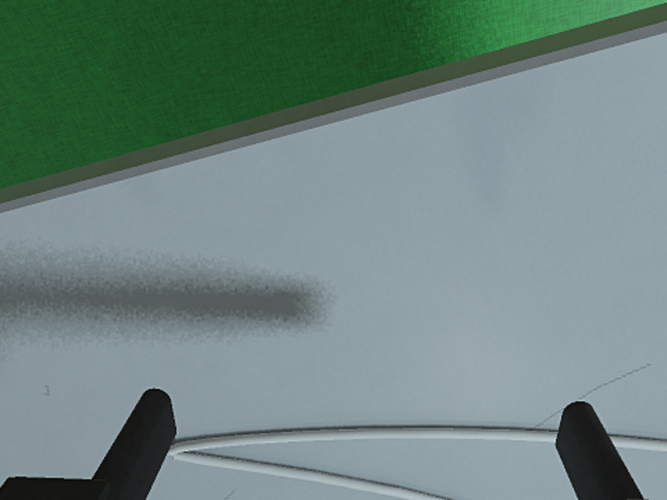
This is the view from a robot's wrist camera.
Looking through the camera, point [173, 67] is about one hundred one centimetres away.
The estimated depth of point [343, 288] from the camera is fourteen centimetres.
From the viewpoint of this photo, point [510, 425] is fifteen centimetres away.
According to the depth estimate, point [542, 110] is eleven centimetres from the camera.
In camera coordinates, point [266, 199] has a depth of thirteen centimetres.
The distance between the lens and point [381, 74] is ninety-eight centimetres.
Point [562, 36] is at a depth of twelve centimetres.
